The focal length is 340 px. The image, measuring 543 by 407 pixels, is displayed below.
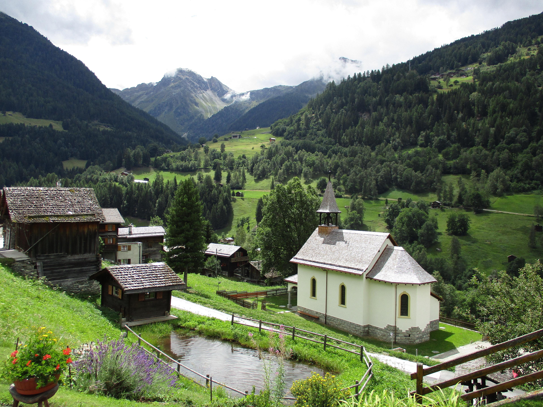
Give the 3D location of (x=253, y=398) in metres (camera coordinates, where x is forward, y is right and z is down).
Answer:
(9.52, -0.52, 5.48)

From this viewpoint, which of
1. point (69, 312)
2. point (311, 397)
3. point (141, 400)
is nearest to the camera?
point (311, 397)

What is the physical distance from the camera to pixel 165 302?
72.9 ft

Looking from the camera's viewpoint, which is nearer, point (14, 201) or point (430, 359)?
point (430, 359)

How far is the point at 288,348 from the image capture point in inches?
643

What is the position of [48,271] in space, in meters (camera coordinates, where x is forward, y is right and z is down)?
(23.86, -15.74, 4.81)

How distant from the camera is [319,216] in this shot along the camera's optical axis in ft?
135

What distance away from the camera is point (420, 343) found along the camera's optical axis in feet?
79.6

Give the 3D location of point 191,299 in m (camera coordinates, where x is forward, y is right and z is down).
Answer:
(28.34, -6.66, 8.07)

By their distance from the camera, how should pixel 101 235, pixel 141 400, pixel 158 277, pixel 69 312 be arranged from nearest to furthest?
pixel 141 400 < pixel 69 312 < pixel 158 277 < pixel 101 235

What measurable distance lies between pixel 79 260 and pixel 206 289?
15086 mm

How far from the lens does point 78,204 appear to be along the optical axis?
2572 cm

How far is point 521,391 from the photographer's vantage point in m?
10.2

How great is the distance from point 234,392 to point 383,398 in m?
7.21

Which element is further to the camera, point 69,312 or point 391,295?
point 391,295

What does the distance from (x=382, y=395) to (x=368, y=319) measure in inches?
762

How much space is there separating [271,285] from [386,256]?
30.5 metres

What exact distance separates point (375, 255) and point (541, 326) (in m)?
14.2

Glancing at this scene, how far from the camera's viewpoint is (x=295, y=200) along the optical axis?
144 feet

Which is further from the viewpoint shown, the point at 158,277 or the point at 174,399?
the point at 158,277

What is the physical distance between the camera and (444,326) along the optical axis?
29047 millimetres

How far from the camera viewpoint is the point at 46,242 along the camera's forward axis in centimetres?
2383

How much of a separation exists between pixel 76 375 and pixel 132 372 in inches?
62.2
